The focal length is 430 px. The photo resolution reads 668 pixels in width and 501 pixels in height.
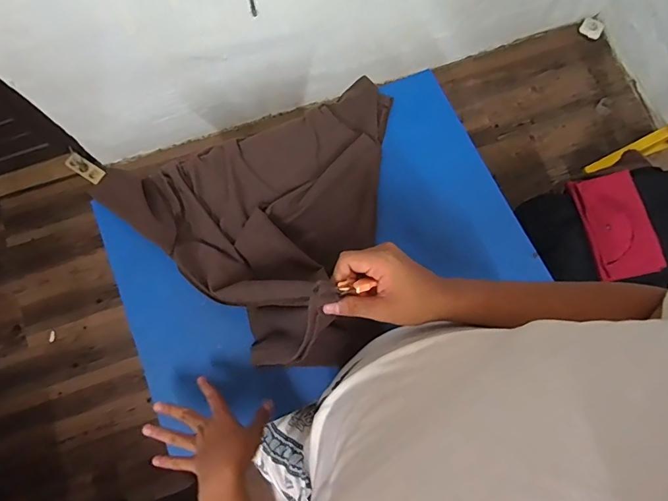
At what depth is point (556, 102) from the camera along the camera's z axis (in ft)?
5.643

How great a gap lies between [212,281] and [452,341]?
43.0 cm

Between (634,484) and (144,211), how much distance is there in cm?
73.7

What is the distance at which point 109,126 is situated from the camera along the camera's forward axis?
4.945ft

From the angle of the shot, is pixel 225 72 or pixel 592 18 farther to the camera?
pixel 592 18

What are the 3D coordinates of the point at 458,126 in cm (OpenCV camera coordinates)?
(24.0, -23.8, 83.0)

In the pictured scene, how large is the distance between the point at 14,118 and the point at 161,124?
44.2cm

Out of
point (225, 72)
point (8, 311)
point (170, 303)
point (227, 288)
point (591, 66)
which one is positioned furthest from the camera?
point (591, 66)

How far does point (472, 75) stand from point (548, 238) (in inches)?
35.87

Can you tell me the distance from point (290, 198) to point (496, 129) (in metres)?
1.214

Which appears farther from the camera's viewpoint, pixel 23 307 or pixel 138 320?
pixel 23 307

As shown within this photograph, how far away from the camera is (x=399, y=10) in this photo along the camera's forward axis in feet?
4.470

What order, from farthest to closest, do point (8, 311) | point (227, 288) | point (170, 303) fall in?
1. point (8, 311)
2. point (170, 303)
3. point (227, 288)

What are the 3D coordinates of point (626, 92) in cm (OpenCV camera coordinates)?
(117.8, -63.7, 173.1)

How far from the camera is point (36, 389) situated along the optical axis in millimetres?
1475

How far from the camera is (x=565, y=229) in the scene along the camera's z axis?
3.563ft

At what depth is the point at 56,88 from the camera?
4.137 feet

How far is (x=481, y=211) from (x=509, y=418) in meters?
0.558

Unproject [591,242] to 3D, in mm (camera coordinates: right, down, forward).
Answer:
(613, -18, 1021)

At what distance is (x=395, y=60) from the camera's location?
1.577 metres

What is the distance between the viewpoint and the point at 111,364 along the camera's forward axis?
1507 mm

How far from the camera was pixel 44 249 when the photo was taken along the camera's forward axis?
5.208ft
